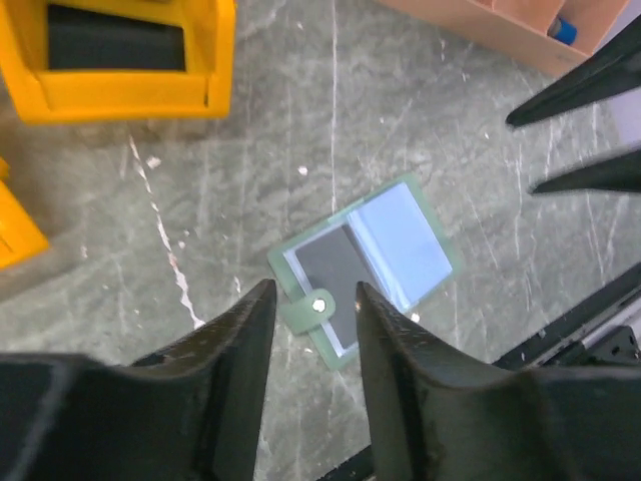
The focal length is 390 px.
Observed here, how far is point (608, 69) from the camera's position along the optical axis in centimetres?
15.7

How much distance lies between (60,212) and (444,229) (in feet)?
1.012

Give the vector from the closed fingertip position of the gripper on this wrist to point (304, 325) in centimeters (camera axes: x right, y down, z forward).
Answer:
(-1.2, 4.4, 14.8)

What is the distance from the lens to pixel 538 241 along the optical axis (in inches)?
16.83

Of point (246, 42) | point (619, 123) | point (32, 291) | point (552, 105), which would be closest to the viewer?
point (552, 105)

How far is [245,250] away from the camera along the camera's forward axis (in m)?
0.289

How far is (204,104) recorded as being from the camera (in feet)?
0.840

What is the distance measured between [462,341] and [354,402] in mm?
238

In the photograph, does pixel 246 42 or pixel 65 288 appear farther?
pixel 246 42

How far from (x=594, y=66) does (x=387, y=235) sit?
199 millimetres

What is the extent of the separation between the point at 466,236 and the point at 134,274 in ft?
0.967

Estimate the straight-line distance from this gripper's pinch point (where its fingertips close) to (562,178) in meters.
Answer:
0.123

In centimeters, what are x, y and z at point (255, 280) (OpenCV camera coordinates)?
(-4.7, 2.7, 28.9)

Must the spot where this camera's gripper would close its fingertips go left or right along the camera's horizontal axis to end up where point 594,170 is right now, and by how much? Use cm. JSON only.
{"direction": "right", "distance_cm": 11.4}

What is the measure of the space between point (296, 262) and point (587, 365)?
1.112 ft

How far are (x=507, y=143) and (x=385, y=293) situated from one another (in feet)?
0.774

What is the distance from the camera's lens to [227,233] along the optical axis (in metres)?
0.285

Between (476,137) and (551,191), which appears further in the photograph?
(476,137)

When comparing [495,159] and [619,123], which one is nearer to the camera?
[495,159]

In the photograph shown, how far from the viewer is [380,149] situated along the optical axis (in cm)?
35.4

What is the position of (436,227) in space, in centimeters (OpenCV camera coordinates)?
(10.9, -1.4, 36.7)

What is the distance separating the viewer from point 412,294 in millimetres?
341

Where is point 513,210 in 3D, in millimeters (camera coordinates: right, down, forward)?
(207, -34, 417)

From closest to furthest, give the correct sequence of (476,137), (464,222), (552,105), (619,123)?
1. (552,105)
2. (464,222)
3. (476,137)
4. (619,123)

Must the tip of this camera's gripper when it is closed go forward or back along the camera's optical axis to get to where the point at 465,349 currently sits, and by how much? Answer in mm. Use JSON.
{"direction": "back", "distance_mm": 59}

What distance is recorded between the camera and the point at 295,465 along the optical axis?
0.281 metres

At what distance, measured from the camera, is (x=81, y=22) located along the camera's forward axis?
0.858 ft
